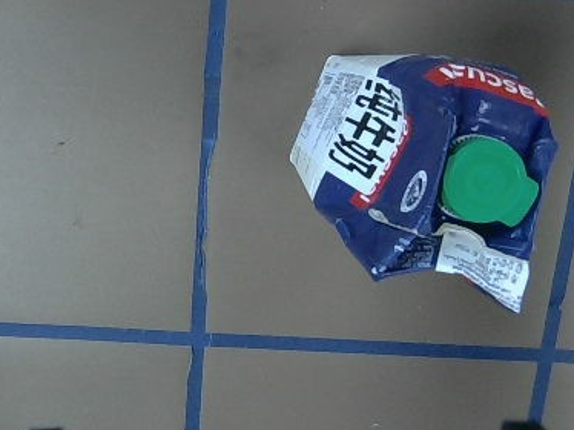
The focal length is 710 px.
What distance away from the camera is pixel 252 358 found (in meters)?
0.488

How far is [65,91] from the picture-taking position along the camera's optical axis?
42.6 cm

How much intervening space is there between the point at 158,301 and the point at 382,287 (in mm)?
148

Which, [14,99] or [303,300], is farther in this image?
[303,300]

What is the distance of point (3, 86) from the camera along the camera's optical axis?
1.383ft

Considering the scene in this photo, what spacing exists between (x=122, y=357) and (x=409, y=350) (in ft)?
0.636

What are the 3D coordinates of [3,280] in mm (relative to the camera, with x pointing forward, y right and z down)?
(456, -185, 43)

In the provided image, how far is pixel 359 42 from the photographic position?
434 mm

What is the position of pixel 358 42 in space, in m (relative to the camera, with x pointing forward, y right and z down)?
(0.434, 0.043, -0.105)

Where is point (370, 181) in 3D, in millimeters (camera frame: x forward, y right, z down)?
(315, 36, -14)

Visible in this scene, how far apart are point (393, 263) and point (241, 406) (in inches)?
10.54

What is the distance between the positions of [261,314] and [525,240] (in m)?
0.242

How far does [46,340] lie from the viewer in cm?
47.1

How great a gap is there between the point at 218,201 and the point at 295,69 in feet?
0.315

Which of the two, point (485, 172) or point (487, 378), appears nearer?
point (485, 172)

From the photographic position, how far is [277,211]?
459 mm

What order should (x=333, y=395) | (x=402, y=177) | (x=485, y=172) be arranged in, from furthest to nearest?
(x=333, y=395) → (x=402, y=177) → (x=485, y=172)

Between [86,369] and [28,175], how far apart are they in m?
0.138

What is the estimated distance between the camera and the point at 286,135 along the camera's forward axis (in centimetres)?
44.6

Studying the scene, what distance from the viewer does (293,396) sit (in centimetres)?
49.8

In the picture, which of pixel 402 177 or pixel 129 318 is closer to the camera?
pixel 402 177

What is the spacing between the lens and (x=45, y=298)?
46.3 centimetres

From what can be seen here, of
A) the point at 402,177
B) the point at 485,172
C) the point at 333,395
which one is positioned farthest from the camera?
the point at 333,395
